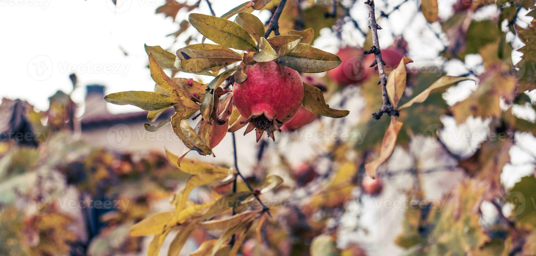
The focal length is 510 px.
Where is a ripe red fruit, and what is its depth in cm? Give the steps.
Pixel: (268, 96)
Endpoints: (244, 134), (283, 65)
Apparent size = sqrt((283 - 244)^2 + (134 - 65)^2) = 79 px
True size ≈ 8.5 cm
Distance from the camera = focal length * true size / apparent size = 510 * 8.5 / 79 = 54.9 cm
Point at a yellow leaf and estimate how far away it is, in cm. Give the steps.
Pixel: (432, 88)
Endpoints: (398, 108), (469, 78)
Apparent size = sqrt((469 - 398)^2 + (108 - 78)^2) = 77 px
True size ≈ 8.3 cm
Distance from the camera = focal length * true size / apparent size = 510 * 8.3 / 77 = 55.0 cm
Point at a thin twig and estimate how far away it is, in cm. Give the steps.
Pixel: (245, 180)
Endpoints: (232, 133), (269, 216)
Apparent size = sqrt((269 - 232)^2 + (216 - 133)^2) = 91 px
True size ≈ 11.3 cm
Distance from the camera = focal length * true size / apparent size = 510 * 11.3 / 91 = 63.3 cm
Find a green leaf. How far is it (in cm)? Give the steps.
Pixel: (140, 99)
Endpoints: (104, 97), (172, 103)
Apparent size = sqrt((172 - 104)^2 + (103 - 97)^2) = 68 px
True size ≈ 6.9 cm
Distance from the camera = focal length * true size / apparent size = 510 * 6.9 / 68 = 51.8 cm
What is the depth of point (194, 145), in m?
0.493
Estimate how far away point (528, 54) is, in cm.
70.6
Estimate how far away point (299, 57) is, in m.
0.515
